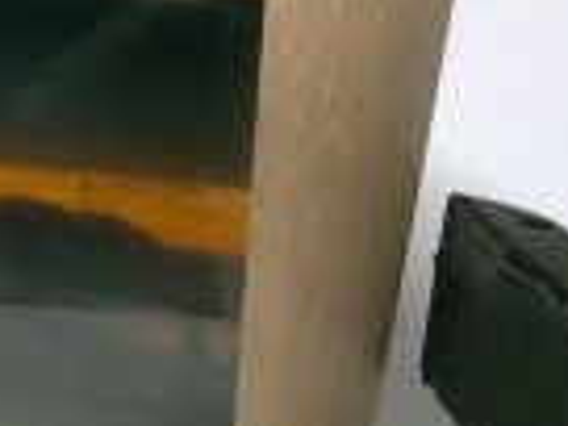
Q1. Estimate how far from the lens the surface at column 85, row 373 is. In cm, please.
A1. I'd say 10.7 centimetres.

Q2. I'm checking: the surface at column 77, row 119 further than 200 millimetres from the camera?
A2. No

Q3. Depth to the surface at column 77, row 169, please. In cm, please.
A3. Around 9.2 centimetres.

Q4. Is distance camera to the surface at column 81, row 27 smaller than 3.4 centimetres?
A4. No

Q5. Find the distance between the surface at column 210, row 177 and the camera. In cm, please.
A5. 8.9 centimetres, roughly.

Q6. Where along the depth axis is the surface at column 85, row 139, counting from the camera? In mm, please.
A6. Somewhere near 90 millimetres.

